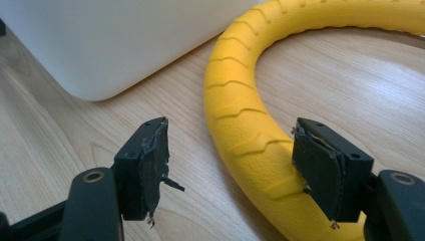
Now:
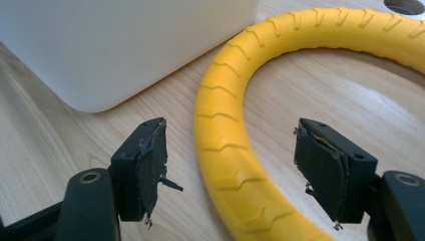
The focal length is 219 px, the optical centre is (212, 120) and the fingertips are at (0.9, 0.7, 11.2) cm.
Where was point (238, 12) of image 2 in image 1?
out of view
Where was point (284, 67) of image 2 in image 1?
[291, 48]
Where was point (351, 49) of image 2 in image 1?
[359, 26]
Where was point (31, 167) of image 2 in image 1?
[29, 159]
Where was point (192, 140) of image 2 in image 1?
[203, 121]
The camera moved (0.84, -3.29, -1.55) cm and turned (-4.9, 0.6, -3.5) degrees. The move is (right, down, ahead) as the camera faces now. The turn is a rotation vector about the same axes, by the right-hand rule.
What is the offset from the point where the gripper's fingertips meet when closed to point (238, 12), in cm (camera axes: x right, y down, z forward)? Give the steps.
Same point in image 1: out of view, so can't triangulate
Depth: about 23.1 cm
Right of the camera = (x - centre x) * depth / focal length = (238 - 212) * 23.1 / 219 = 2.7 cm
Down from the camera = (y - centre y) * depth / focal length = (12 - 120) * 23.1 / 219 = -11.4 cm
From the fingertips = (right, down, depth) - fingertips = (2.7, -11.4, 23.1) - (0.9, 0.7, 11.2) = (1.8, -12.1, 11.9) cm
Between the fingers? no
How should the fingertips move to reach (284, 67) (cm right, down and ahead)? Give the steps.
Same point in image 1: (291, 48)
Lens distortion: small
Without the rotation = (291, 48) rotated by (4.9, -0.6, 3.5) degrees = (296, 32)
Parallax in y = 32 - 67 = -35 px
Pixels from centre = 32 - 120 = -88 px
Depth = (focal length * move down - pixels from centre * move ahead) / parallax = (219 * (-3.29) - (-88) * (-1.55)) / (-35) = (-720.51 - 136.4) / (-35) = -856.91 / (-35) = 24.5 cm
Right of the camera = (x - centre x) * depth / focal length = (284 - 212) * 24.5 / 219 = 8.1 cm
Down from the camera = (y - centre y) * depth / focal length = (67 - 120) * 24.5 / 219 = -5.9 cm
From the fingertips = (right, down, depth) - fingertips = (8.1, -5.9, 24.5) - (0.9, 0.7, 11.2) = (7.2, -6.6, 13.3) cm
Between the fingers? no
